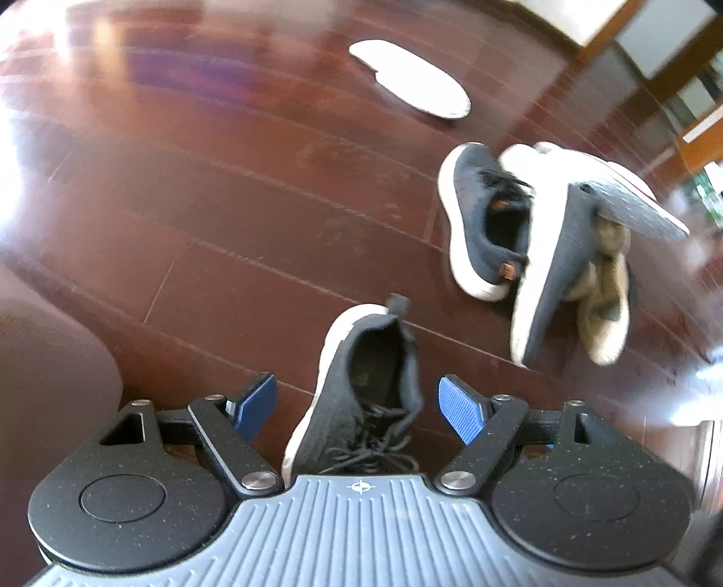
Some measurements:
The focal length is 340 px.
farther from lens, the white insole @ (407, 76) or the dark grey sneaker @ (484, 216)	the white insole
depth excess of point (354, 155) over point (530, 300)	98 mm
point (594, 382) depth value	462 mm
est. distance point (414, 438) to the grey insole @ (631, 202)	430 mm
viewer distance to the grey insole @ (631, 202)	343 mm
point (388, 257) distance from viewpoint	423 mm
